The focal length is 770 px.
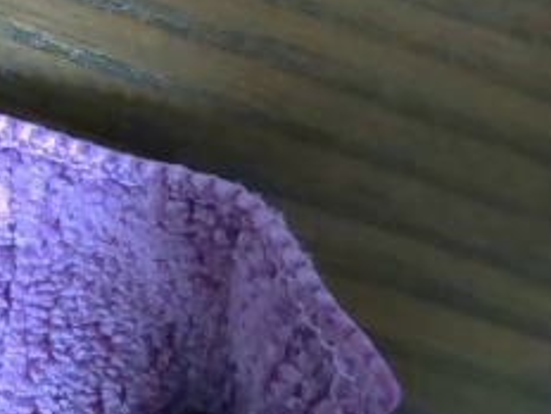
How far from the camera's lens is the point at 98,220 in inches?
3.46

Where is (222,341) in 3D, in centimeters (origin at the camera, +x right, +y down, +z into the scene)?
(-0.7, 1.6, 9.0)

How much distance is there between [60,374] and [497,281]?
54 millimetres

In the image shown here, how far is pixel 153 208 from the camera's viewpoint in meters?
0.09

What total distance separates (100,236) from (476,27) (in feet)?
0.16

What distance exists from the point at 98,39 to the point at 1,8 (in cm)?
1.2

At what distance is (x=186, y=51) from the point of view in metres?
0.09

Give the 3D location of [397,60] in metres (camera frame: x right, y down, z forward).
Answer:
(0.014, -0.017, 0.093)

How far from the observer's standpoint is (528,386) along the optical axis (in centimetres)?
10.1

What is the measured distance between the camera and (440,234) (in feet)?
0.32

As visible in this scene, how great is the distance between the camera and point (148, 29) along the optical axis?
0.09m

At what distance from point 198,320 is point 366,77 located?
0.114 feet

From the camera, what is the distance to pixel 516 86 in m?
0.09

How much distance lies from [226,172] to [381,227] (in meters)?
0.02

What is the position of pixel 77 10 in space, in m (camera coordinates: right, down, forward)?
(-0.023, -0.023, 0.088)

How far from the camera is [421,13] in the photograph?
9.2 cm

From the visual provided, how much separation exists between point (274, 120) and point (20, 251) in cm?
3.4

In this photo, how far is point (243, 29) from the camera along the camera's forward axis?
9.0cm
